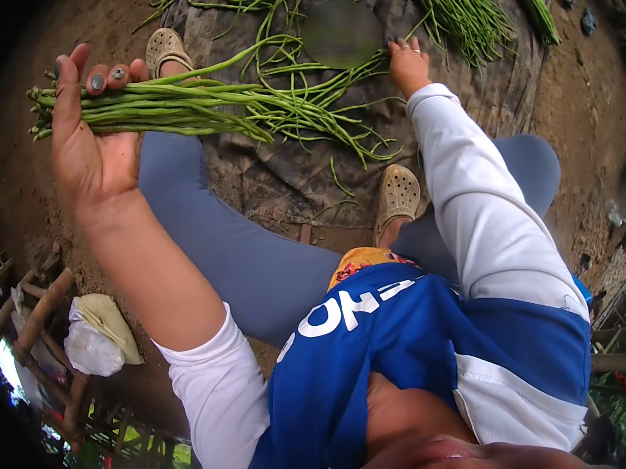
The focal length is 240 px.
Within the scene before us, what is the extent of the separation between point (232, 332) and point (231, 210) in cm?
15.5

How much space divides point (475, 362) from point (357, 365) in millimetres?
99

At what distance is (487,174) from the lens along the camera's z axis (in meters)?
0.190

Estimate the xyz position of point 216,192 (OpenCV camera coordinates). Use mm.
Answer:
(-254, -108, 589)

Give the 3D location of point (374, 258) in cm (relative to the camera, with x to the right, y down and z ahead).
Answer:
(10.0, 3.9, 38.1)

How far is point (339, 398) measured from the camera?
160 mm

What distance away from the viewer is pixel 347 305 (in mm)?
262

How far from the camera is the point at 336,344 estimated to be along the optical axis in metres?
0.208

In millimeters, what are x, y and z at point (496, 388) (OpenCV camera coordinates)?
(115, 103, 96)

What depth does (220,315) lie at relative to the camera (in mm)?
247

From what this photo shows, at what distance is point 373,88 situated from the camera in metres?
0.477

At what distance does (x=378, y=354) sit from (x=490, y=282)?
0.113 metres

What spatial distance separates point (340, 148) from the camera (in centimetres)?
56.0

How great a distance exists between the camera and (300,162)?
1.859 feet

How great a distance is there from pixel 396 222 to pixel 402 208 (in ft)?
0.121

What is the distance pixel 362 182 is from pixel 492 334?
51.5 cm

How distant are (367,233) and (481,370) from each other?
1.871 feet

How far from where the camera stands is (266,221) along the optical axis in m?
0.627
